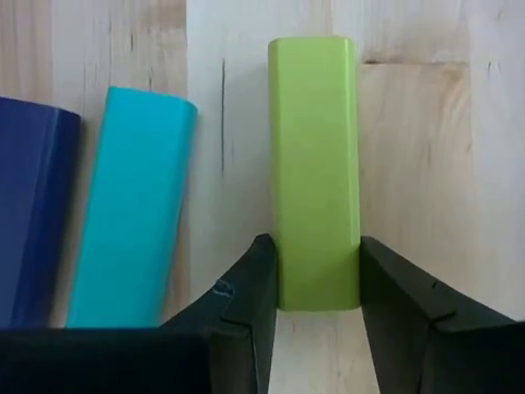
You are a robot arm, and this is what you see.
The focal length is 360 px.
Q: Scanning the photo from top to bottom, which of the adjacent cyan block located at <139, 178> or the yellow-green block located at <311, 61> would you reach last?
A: The adjacent cyan block.
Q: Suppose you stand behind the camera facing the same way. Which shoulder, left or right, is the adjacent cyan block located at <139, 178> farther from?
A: Right.
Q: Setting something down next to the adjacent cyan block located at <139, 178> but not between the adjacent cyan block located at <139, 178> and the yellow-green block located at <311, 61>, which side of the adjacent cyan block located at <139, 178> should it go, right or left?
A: Left.
